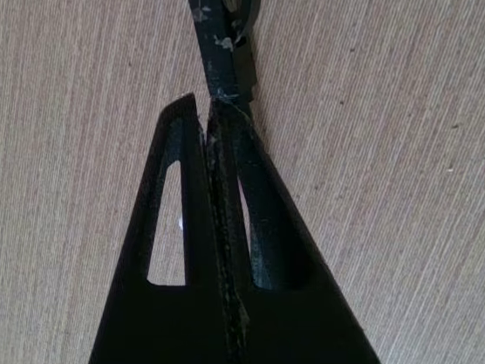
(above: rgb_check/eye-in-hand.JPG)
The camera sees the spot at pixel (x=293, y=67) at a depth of 13 centimetres.
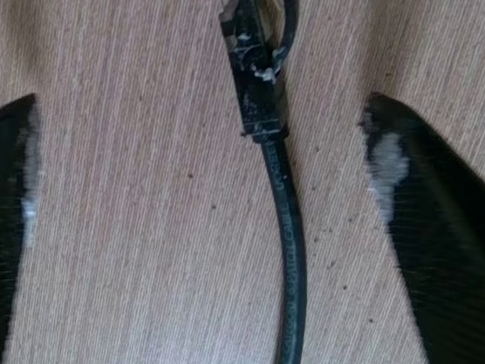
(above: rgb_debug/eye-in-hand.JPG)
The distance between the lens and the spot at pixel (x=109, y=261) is 13 centimetres.
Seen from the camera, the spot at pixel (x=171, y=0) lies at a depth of 11 centimetres.
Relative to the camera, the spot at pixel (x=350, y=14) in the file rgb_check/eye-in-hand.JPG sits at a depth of 13 centimetres.
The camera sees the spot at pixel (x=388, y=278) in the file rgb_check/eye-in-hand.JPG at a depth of 15 centimetres.
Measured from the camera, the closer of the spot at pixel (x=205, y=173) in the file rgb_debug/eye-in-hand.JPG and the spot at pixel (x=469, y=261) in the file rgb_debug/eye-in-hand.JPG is the spot at pixel (x=469, y=261) in the file rgb_debug/eye-in-hand.JPG.
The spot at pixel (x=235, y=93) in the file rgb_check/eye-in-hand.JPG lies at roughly 13 centimetres from the camera.
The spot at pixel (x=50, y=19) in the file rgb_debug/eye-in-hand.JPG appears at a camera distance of 11 centimetres.
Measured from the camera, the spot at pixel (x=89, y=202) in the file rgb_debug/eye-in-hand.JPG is 13 centimetres away.
